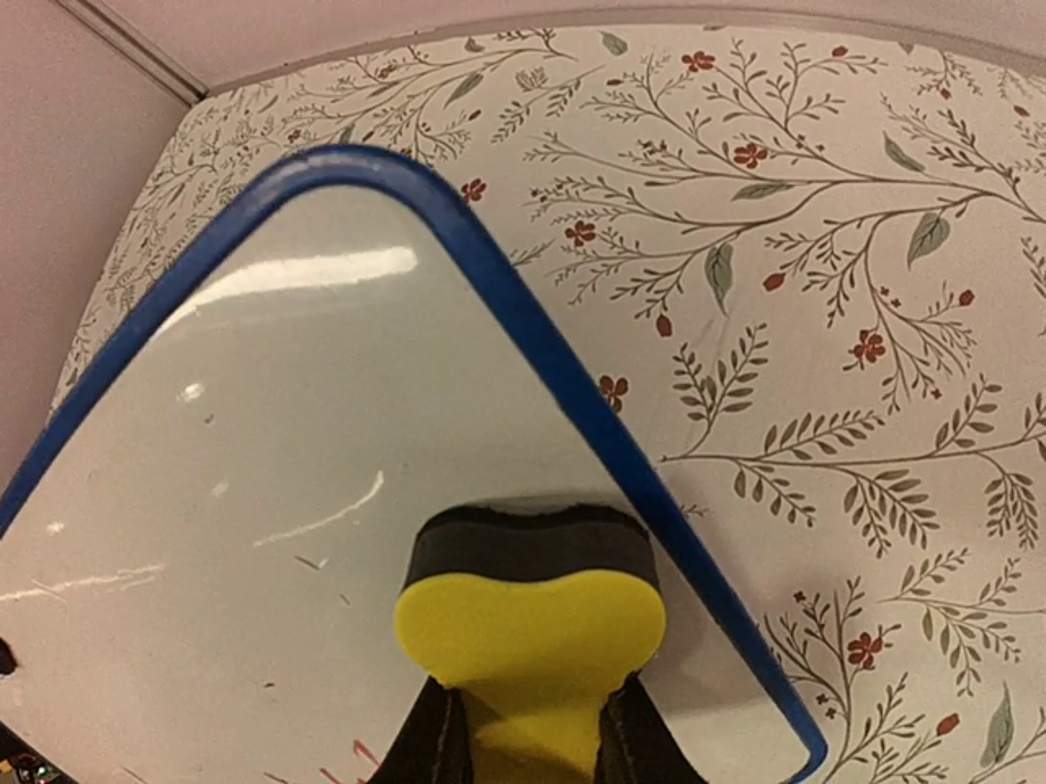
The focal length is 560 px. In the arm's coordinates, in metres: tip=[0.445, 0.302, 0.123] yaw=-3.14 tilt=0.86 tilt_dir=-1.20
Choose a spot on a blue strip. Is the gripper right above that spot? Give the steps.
Blue strip: at (365, 167)
Spot straight below the gripper: (533, 674)
Gap right in the image ~ 0.003 m
Gap up in the image ~ 0.066 m
Image right, in the arm's axes = (cos(yaw), sin(yaw)) = (cos(-3.14), sin(-3.14)) = (-1.000, -0.002)
Image up, in the arm's axes = (-sin(yaw), cos(yaw)) = (0.002, -1.000)
Move = gap right * image right + gap up * image up = 0.003 * (-1.000, -0.002) + 0.066 * (0.002, -1.000) = (-0.003, -0.066) m
Target = tip + move = (0.445, 0.302) + (-0.003, -0.066) = (0.442, 0.236) m
Length of the move = sqrt((-0.003)**2 + (-0.066)**2) = 0.066 m
Lined up (within 0.02 m)? 0.066 >= 0.02, so no
